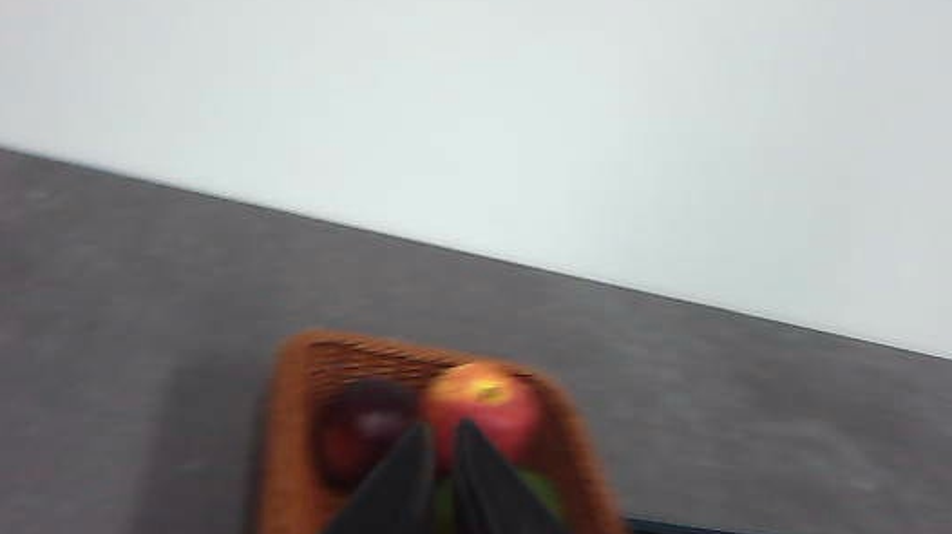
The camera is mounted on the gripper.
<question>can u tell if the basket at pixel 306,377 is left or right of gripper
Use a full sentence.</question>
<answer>Measured against the claw, the basket at pixel 306,377 lies left.</answer>
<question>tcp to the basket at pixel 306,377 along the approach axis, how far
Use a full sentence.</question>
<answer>The axial distance from the jaws to the basket at pixel 306,377 is 32.9 centimetres.</answer>
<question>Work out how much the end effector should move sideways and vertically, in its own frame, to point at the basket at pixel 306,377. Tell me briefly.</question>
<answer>Move 8.4 centimetres to the left and 17.3 centimetres down.</answer>
